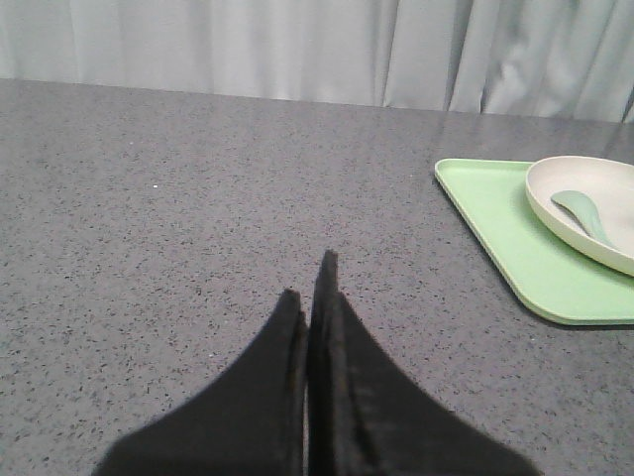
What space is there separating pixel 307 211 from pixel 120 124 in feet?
0.92

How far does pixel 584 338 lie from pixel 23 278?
0.41 metres

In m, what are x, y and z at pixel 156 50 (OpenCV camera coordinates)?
(-0.225, -0.230, 0.680)

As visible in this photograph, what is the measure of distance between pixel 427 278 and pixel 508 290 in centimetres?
6.7

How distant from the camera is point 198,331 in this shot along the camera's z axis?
329 mm

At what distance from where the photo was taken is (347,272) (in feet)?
1.31

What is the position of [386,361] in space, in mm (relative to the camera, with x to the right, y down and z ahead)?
(12, 26, 87)

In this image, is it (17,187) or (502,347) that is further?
(17,187)

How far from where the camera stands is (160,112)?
0.64m

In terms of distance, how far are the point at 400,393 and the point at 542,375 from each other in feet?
0.99

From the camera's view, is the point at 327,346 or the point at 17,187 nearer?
the point at 327,346

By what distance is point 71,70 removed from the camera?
0.68m

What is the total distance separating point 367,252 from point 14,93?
0.52 metres

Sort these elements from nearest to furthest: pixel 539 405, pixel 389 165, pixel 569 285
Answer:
1. pixel 539 405
2. pixel 569 285
3. pixel 389 165

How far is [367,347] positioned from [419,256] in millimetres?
348

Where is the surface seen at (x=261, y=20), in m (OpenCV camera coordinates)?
(-0.079, -0.272, 0.680)

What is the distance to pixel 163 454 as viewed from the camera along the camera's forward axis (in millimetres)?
56

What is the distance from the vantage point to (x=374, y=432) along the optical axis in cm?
6.4

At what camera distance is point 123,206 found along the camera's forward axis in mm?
445

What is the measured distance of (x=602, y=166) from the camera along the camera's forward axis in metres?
0.58

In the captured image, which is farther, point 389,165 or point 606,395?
point 389,165

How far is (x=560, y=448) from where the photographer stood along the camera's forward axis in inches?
11.24

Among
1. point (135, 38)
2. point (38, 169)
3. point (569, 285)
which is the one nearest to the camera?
point (569, 285)
